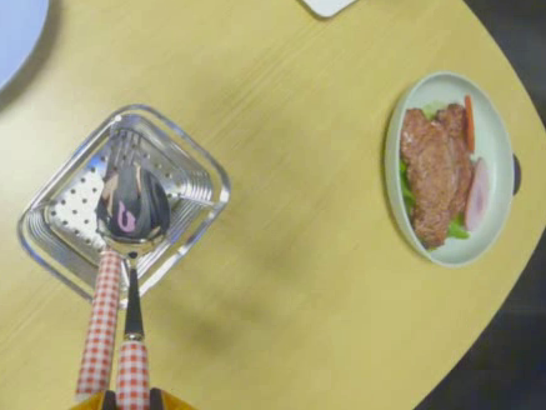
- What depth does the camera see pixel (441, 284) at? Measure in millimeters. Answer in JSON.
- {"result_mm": 433}
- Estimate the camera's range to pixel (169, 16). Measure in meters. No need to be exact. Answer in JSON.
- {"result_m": 0.30}
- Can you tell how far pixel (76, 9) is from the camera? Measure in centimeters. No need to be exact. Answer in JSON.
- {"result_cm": 27}
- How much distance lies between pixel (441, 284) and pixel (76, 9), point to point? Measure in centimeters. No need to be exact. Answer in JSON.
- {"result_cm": 47}
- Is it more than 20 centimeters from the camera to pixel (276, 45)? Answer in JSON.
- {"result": true}
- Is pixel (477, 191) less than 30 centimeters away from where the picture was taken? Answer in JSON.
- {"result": false}
